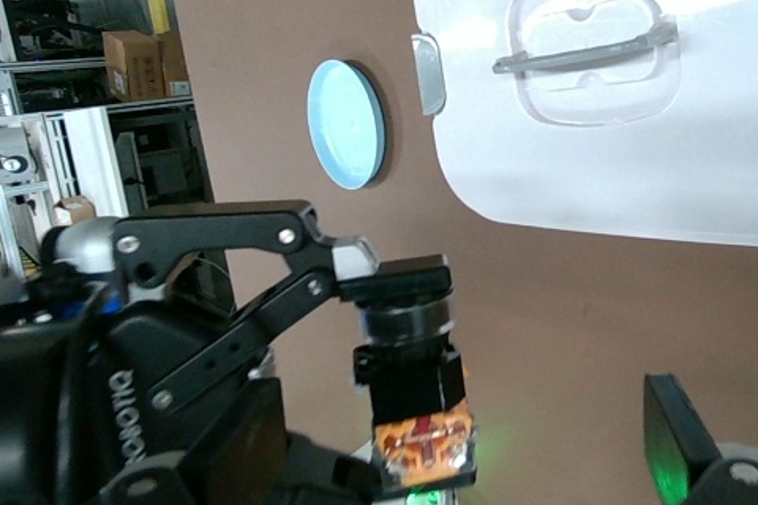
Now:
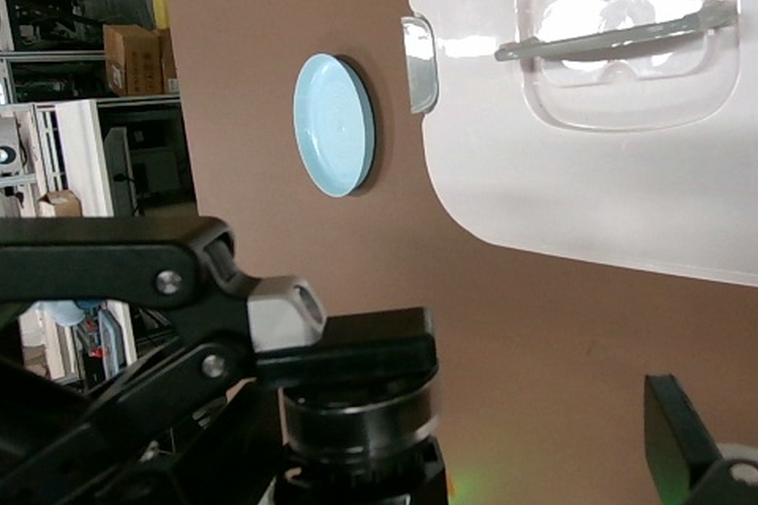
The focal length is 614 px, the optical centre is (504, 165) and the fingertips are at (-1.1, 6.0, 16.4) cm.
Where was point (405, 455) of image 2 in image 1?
[434, 342]
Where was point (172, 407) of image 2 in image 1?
[292, 314]
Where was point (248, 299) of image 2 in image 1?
[333, 247]
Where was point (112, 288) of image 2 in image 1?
[254, 240]
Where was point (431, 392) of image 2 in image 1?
[449, 304]
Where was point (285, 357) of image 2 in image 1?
[356, 282]
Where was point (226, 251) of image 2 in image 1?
[313, 220]
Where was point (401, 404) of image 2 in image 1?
[430, 308]
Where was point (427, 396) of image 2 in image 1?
[446, 306]
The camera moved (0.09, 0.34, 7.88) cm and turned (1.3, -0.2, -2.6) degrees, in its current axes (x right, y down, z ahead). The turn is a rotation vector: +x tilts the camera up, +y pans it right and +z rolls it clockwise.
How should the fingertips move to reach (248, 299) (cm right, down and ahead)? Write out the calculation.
In image 1: (333, 247)
Lens distortion: small
With the camera's turn undone = (333, 247) rotated by (-1.3, 0.2, 2.6) degrees = (331, 253)
Parallax in x = 331 − 248 = 83 px
Pixels from centre = 331 − 504 = -173 px
Depth = (focal length × move right − pixels from centre × move ahead) ÷ parallax = (614 × 0.09 − (-173) × 7.88) ÷ 83 = (55.26 − (-1363.24)) ÷ 83 = 1418.5 ÷ 83 = 17.1 cm
Right of the camera = (x − centre x) × depth ÷ focal length = (248 − 504) × 17.1 ÷ 614 = -7.1 cm
Down from the camera = (y − centre y) × depth ÷ focal length = (299 − 165) × 17.1 ÷ 614 = 3.7 cm
Offset = (right, down, depth) − fingertips = (-7.1, 3.7, 17.1) − (-1.1, 6.0, 16.4) = (-6.0, -2.3, 0.7) cm
Would closing now pinch that exact spot? no
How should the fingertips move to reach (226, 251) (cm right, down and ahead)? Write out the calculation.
In image 1: (313, 220)
Lens distortion: small
With the camera's turn undone = (313, 220) rotated by (-1.3, 0.2, 2.6) degrees = (312, 225)
Parallax in x = 312 − 226 = 86 px
Pixels from centre = 312 − 504 = -192 px
Depth = (focal length × move right − pixels from centre × move ahead) ÷ parallax = (614 × 0.09 − (-192) × 7.88) ÷ 86 = (55.26 − (-1512.96)) ÷ 86 = 1568.22 ÷ 86 = 18.2 cm
Right of the camera = (x − centre x) × depth ÷ focal length = (226 − 504) × 18.2 ÷ 614 = -8.2 cm
Down from the camera = (y − centre y) × depth ÷ focal length = (251 − 165) × 18.2 ÷ 614 = 2.5 cm
Offset = (right, down, depth) − fingertips = (-8.2, 2.5, 18.2) − (-1.1, 6.0, 16.4) = (-7.1, -3.5, 1.8) cm
Would closing now pinch that exact spot? no
